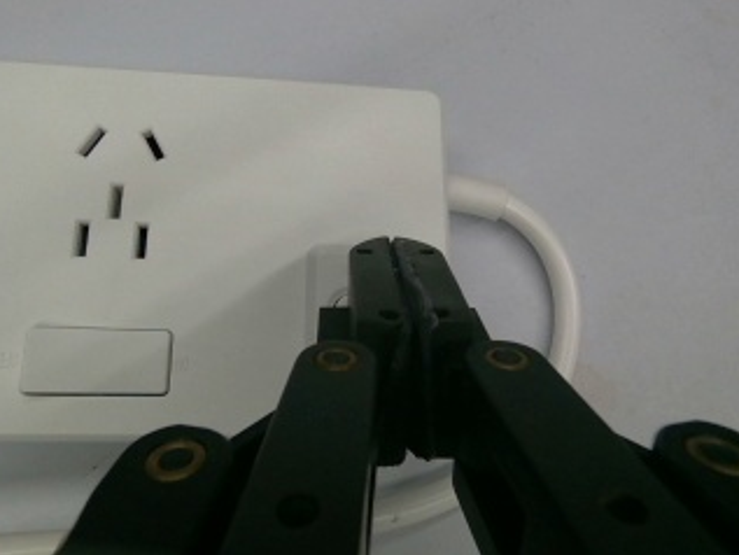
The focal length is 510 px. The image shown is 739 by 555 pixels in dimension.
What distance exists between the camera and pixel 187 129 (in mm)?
118

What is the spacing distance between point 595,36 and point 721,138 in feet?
0.173

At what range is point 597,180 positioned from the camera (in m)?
0.156

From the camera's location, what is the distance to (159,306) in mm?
109

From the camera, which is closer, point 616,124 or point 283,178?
point 283,178

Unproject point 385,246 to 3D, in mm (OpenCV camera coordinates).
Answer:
(3, -6, 102)

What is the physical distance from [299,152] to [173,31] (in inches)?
2.68

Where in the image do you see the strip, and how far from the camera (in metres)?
(152, 173), 0.115 metres

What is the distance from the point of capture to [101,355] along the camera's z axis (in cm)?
10.4

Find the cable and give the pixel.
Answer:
(553, 271)

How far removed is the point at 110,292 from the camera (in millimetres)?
108

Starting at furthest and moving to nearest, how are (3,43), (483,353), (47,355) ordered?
(3,43) → (47,355) → (483,353)

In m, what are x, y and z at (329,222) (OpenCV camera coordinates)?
(-0.009, -0.013, 0.118)

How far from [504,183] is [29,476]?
147 millimetres

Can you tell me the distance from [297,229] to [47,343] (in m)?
0.058

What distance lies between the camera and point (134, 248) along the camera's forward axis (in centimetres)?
11.1

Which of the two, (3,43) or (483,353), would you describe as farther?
(3,43)

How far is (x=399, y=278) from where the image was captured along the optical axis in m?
0.093

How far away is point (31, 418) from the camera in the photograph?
0.101m

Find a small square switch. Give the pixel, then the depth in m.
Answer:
(329, 283), 0.113 m
